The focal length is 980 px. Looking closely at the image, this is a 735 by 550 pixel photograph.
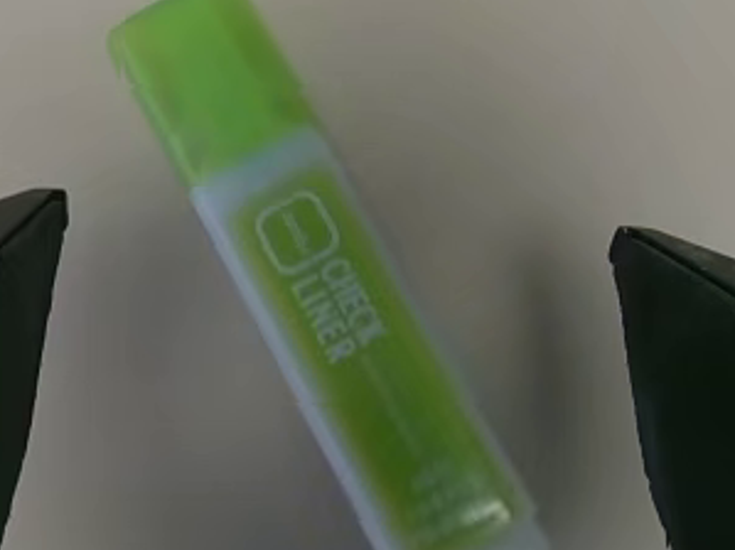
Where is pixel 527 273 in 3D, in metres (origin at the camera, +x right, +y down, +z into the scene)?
(0.026, 0.000, 0.165)

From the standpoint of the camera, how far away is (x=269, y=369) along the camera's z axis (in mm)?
162

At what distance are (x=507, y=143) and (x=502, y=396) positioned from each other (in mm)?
43

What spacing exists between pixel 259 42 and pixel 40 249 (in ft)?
0.224

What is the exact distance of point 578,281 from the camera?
0.538 ft

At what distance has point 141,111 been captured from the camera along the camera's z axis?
0.169 metres

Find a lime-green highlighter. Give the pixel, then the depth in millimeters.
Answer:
[323,288], 152 millimeters

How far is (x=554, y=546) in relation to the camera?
0.511 feet

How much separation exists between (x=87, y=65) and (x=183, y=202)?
0.106ft

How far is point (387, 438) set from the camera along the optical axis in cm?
14.8

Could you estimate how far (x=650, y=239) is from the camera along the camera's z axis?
12.0 cm

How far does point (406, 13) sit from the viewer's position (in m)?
0.173

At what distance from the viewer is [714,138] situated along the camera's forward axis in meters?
0.167

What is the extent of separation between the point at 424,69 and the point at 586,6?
3.1 cm

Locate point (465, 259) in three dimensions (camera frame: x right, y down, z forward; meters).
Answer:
(0.016, -0.003, 0.166)
